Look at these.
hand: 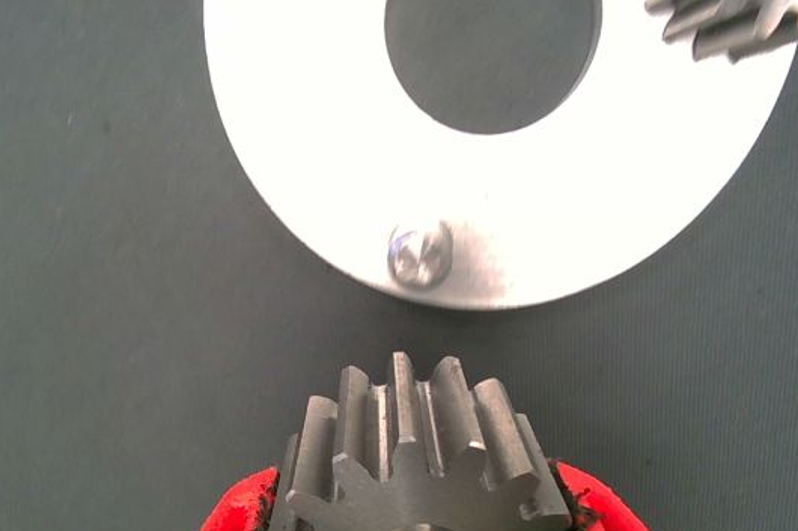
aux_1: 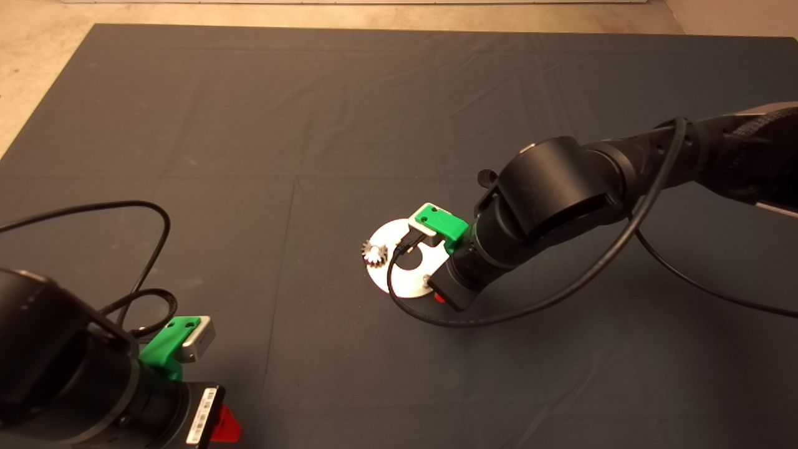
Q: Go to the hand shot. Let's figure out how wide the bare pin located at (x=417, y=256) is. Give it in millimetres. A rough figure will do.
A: 17 mm
